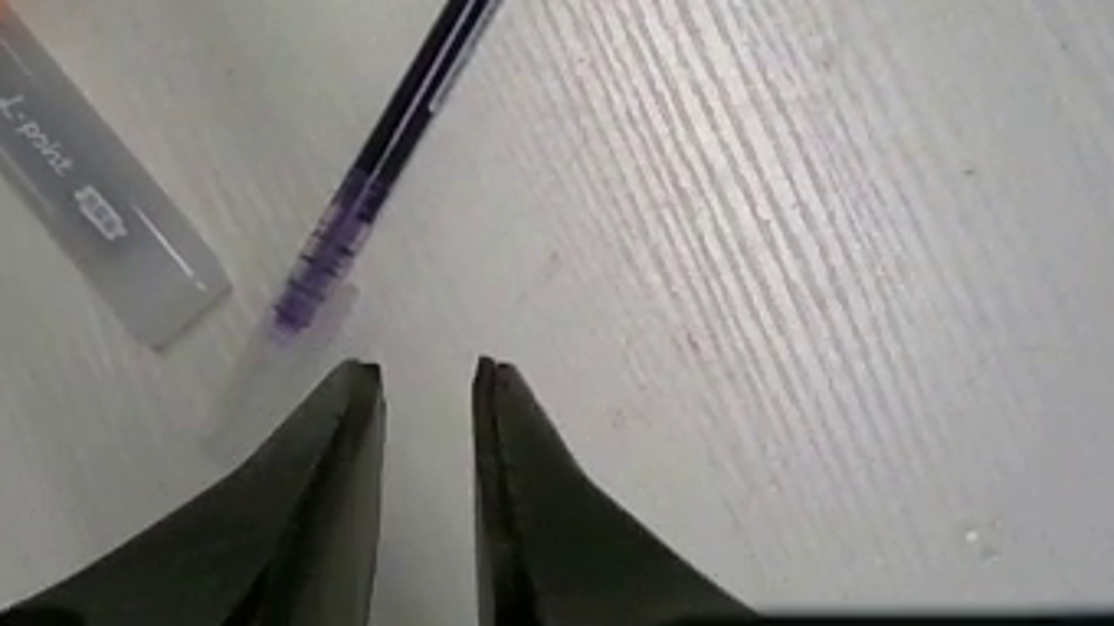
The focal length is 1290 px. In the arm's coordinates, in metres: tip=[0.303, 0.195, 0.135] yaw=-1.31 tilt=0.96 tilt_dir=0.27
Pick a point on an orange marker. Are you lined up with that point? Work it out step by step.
Orange marker: pixel (122, 231)
Going straight down, the gripper lands at: (464, 373)
Offset right in the picture: about -0.070 m
Offset up in the picture: about 0.029 m
Picture right, in the arm's axes = (cos(yaw), sin(yaw)) = (cos(-1.31), sin(-1.31)) = (0.258, -0.966)
Picture up, in the arm's axes = (-sin(yaw), cos(yaw)) = (0.966, 0.258)
Move = offset right * picture right + offset up * picture up = -0.070 * (0.258, -0.966) + 0.029 * (0.966, 0.258) = (0.010, 0.075) m
New position = tip + move = (0.303, 0.195) + (0.010, 0.075) = (0.313, 0.270) m
Length of the move = sqrt(0.010^2 + 0.075^2) = 0.076 m
Lined up (within 0.02 m)? 0.076 >= 0.02, so no
